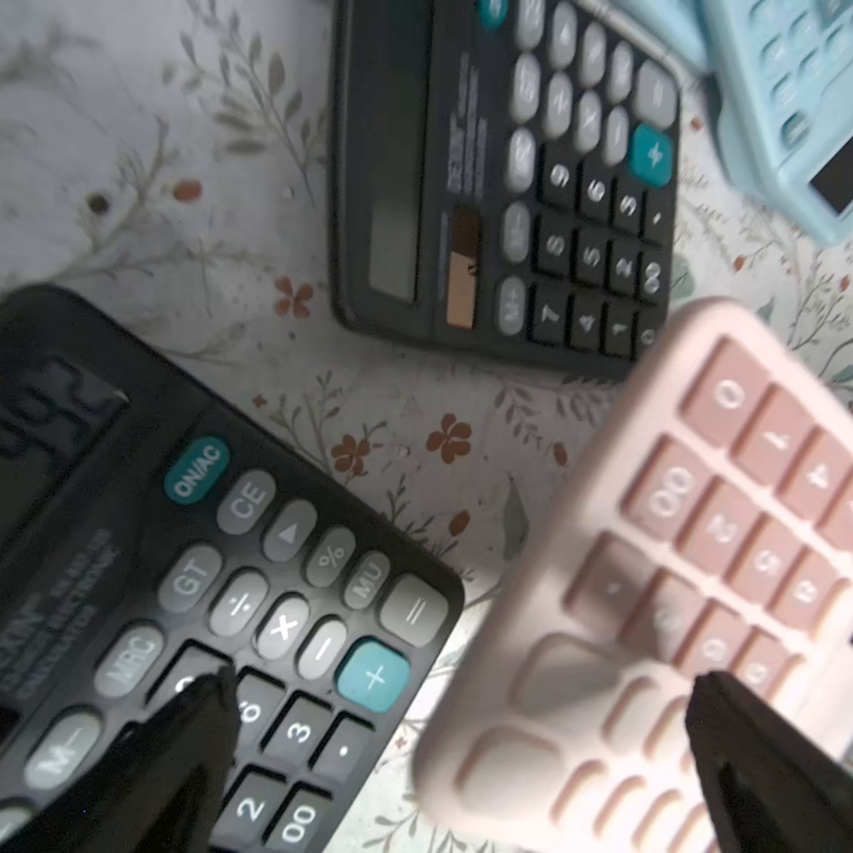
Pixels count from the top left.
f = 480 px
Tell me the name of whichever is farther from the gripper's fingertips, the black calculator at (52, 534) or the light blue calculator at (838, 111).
The light blue calculator.
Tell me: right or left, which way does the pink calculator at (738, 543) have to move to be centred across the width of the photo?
Left.
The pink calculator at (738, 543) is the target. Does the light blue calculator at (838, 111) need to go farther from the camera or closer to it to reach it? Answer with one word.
Closer.
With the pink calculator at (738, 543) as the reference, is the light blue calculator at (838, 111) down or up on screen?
Up.
